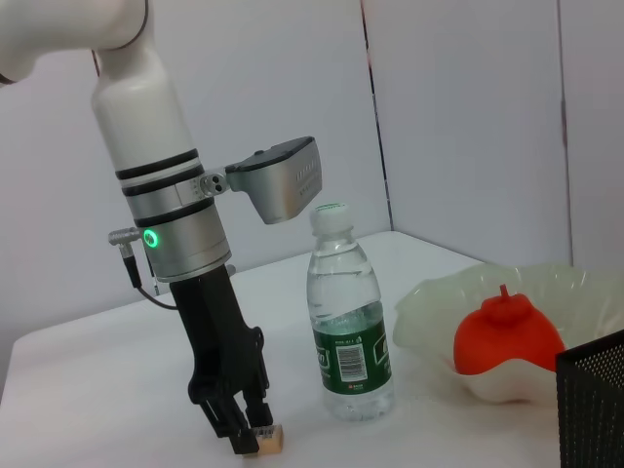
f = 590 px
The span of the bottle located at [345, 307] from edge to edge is 5.8 centimeters.
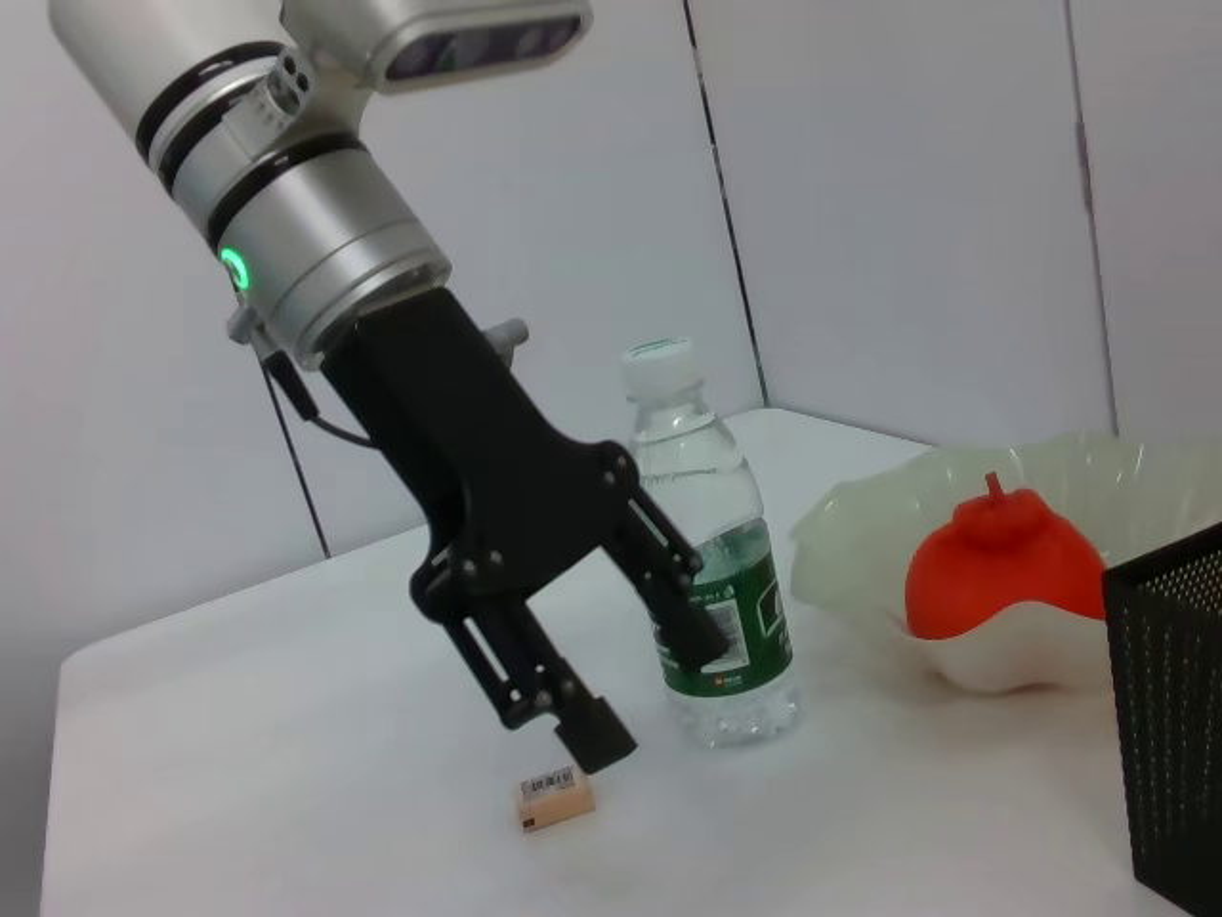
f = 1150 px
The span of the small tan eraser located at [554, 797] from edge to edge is 2.1 centimeters.
